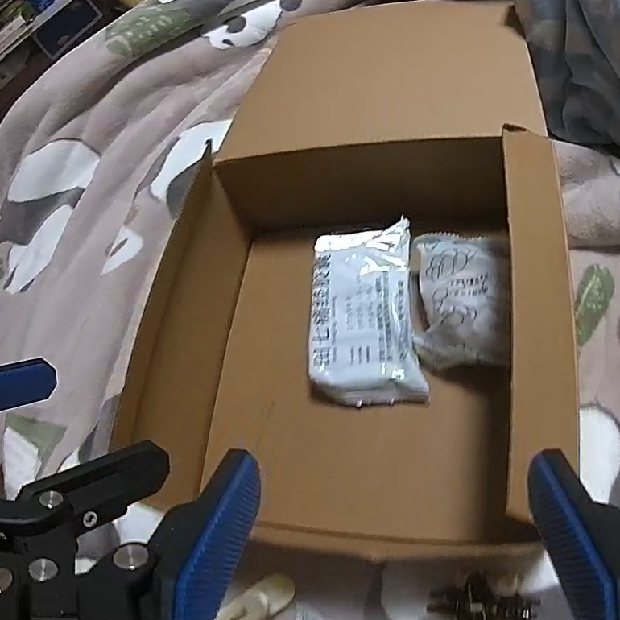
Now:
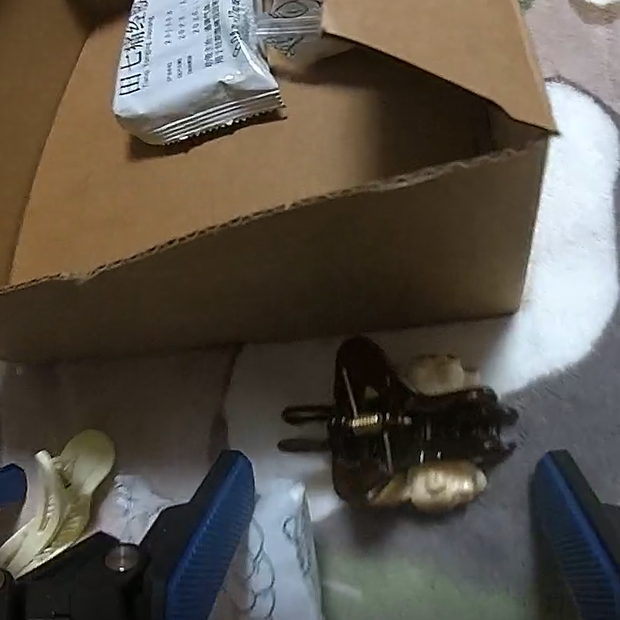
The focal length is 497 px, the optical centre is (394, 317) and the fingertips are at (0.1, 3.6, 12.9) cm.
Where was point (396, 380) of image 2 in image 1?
[488, 587]
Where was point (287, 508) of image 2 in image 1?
out of view
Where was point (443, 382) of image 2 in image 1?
[509, 587]
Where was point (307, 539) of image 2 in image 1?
out of view
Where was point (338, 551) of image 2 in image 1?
out of view
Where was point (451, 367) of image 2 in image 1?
[513, 579]
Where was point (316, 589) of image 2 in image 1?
out of view
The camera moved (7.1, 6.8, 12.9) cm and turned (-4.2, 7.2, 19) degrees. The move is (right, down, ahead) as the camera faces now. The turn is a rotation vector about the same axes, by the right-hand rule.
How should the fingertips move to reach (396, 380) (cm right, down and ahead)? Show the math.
Match in image 1: (488, 587)
Lens distortion: too large to triangulate
Estimated depth ~ 13.7 cm
Right of the camera = (x - centre x) * depth / focal length = (396 - 394) * 13.7 / 497 = 0.1 cm
Down from the camera = (y - centre y) * depth / focal length = (380 - 317) * 13.7 / 497 = 1.7 cm
From the fingertips = (right, down, depth) - fingertips = (0.1, 1.7, 13.7) - (0.1, 3.6, 12.9) = (0.0, -1.9, 0.8) cm
Between the fingers? maybe
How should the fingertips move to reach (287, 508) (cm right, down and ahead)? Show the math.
Match in image 1: out of view, so can't triangulate
Estimated depth ~ 14.3 cm
Right of the camera ~ -3.3 cm
Down from the camera ~ 5.9 cm
From the fingertips = (right, down, depth) - fingertips = (-3.3, 5.9, 14.3) - (0.1, 3.6, 12.9) = (-3.4, 2.3, 1.4) cm
Between the fingers? no
